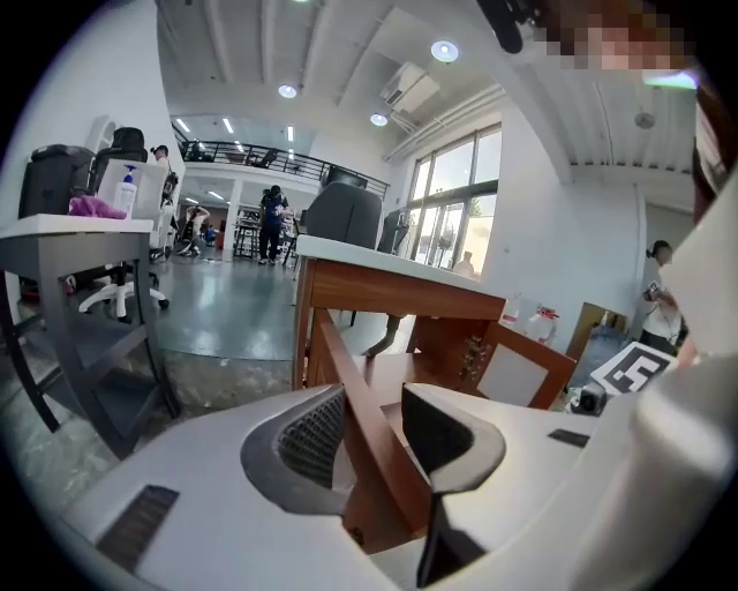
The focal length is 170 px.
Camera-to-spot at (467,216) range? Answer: ~3.44 meters.
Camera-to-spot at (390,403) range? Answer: ~0.42 meters.
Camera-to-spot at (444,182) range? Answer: ~4.07 meters.
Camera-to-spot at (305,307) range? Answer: ~0.24 meters.
